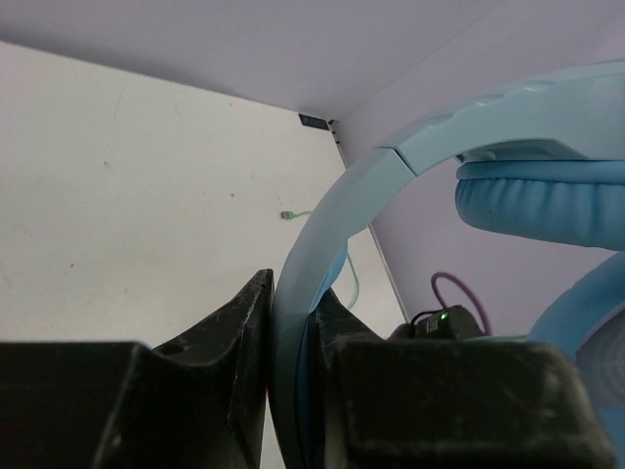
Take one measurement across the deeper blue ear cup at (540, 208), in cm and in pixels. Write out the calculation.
Real size ≈ 2.2 cm
Endpoints: (540, 161), (540, 239)
Size in pixels = 239 − 161 = 78 px
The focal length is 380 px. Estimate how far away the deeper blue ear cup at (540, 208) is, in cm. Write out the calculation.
Distance from the camera = focal length × real size / size in pixels = 380 × 2.2 / 78 = 10.7 cm
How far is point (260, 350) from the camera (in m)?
0.101
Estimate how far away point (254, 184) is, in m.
0.716
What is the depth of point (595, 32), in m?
0.691
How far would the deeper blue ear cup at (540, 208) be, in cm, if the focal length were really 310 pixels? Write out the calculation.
Distance from the camera = focal length × real size / size in pixels = 310 × 2.2 / 78 = 8.7 cm
